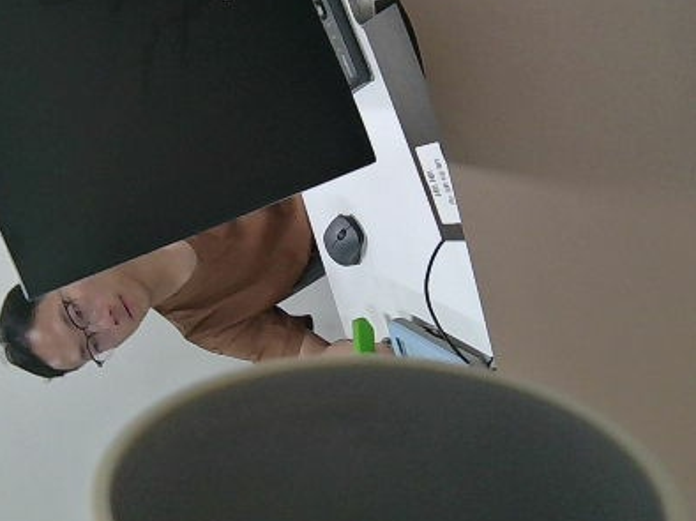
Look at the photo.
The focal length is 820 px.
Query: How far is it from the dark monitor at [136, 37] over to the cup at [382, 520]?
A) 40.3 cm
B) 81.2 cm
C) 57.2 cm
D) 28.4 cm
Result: C
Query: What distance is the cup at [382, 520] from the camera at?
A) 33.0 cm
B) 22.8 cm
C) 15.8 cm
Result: C
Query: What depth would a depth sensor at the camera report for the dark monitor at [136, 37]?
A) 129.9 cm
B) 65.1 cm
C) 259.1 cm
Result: B
